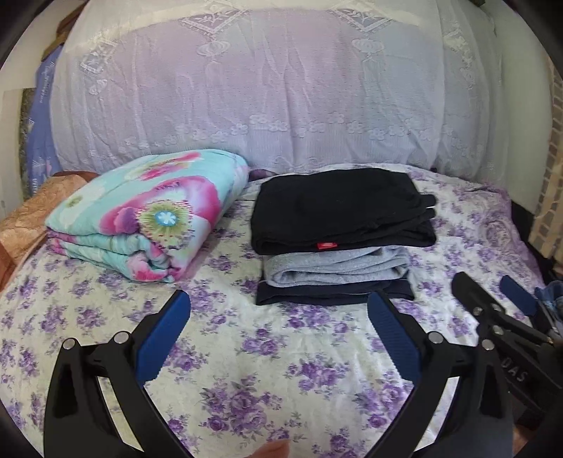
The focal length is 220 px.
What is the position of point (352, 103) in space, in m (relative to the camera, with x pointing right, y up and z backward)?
(0.208, 0.365, -0.510)

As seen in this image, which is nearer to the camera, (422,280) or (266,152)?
(422,280)

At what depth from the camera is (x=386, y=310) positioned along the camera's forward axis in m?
0.091

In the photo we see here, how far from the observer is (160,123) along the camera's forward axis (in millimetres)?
568

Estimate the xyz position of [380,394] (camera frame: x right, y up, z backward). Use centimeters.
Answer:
(11.9, -19.1, -18.0)

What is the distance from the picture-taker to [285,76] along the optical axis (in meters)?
0.503

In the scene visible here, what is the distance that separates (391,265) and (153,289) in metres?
0.378

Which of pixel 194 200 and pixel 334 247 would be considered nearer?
pixel 334 247

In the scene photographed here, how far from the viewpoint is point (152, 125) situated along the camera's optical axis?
1.869ft

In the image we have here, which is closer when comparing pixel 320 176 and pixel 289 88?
pixel 320 176

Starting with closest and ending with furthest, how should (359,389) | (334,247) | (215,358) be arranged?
1. (359,389)
2. (215,358)
3. (334,247)

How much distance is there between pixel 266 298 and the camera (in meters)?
0.314

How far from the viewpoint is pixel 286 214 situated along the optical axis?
308mm

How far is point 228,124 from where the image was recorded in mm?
575

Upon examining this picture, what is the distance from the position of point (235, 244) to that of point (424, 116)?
2.103 feet

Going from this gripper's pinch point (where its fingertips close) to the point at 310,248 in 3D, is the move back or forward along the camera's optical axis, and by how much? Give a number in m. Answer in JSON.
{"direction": "forward", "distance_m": 0.142}

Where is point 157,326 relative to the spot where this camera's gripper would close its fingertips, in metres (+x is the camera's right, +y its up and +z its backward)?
(-0.052, -0.006, 0.054)

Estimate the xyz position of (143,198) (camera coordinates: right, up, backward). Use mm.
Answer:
(-262, 64, -357)

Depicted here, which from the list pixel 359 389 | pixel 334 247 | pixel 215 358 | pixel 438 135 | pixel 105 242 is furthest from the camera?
pixel 438 135

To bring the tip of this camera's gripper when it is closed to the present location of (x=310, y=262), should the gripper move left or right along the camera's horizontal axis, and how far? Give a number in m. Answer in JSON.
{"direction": "right", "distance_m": 0.043}

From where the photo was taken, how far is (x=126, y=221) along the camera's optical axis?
301 mm

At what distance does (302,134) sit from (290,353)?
55.6 centimetres

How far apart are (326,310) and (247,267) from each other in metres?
0.160

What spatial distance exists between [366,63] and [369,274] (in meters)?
0.580

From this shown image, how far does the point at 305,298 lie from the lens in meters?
0.315

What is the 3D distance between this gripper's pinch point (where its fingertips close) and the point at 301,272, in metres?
0.172

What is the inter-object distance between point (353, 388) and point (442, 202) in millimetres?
559
